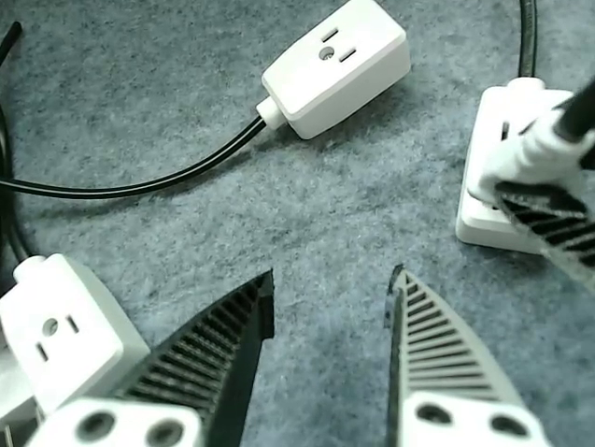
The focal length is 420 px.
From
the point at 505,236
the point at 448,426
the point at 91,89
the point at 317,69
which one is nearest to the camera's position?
the point at 448,426

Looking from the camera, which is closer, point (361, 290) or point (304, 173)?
point (361, 290)

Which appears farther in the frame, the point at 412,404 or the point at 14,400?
the point at 14,400

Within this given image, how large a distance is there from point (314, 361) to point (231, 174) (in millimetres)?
76

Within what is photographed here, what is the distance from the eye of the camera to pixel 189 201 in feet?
0.53

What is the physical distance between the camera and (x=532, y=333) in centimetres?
12.2

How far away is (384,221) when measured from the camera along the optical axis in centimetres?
14.3

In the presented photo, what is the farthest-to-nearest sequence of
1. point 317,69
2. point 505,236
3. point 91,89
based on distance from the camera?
1. point 91,89
2. point 317,69
3. point 505,236

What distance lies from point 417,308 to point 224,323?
4.6 cm

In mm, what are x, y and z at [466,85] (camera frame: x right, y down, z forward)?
(62, -51, 156)

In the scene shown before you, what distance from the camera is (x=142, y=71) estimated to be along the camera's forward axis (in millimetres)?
192

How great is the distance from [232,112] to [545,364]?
14.0cm

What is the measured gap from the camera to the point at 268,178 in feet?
0.52

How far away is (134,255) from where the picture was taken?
6.15 inches

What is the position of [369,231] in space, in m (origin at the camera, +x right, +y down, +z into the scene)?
(0.024, 0.003, 0.143)

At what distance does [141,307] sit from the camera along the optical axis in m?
0.15

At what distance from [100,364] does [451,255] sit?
0.11 m

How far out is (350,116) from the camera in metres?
0.16

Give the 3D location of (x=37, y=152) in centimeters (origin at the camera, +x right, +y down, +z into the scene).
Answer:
(-11.4, -3.1, 18.5)

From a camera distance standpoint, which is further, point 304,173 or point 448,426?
point 304,173

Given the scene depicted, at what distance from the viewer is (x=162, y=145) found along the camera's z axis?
0.17 m

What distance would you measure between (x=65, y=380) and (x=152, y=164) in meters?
0.09

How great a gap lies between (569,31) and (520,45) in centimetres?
2.1
